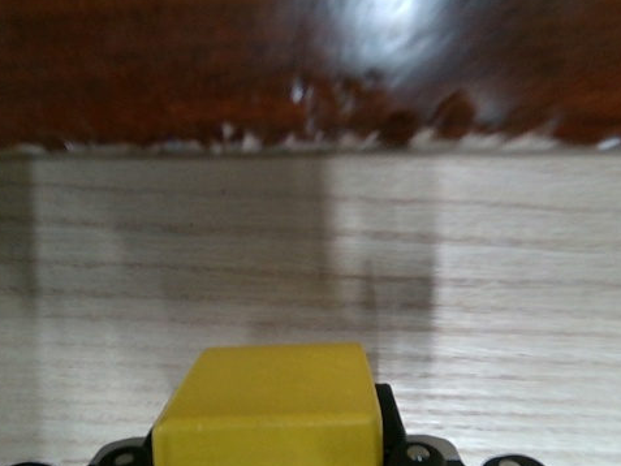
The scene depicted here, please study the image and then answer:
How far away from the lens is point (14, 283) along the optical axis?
16.1 cm

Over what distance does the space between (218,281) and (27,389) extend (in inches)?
2.82

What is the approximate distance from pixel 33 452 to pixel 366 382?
0.387 ft

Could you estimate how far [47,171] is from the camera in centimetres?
15.8

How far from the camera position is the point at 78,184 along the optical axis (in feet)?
0.52

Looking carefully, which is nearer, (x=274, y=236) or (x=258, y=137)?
(x=258, y=137)

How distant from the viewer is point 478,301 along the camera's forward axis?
162mm

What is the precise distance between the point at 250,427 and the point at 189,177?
0.08 metres

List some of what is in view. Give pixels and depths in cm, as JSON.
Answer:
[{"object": "yellow block", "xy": [268, 439], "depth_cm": 10.8}]

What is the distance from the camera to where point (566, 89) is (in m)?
0.07

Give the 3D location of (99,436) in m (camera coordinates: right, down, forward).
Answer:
(-0.069, 0.067, 0.166)

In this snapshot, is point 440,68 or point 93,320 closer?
point 440,68

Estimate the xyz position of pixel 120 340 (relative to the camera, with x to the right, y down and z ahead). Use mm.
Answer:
(-61, 34, 163)

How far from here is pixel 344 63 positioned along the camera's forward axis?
7.1 centimetres

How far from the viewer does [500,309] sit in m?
0.16

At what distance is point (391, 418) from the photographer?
135 mm

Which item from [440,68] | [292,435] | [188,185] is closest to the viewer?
[440,68]
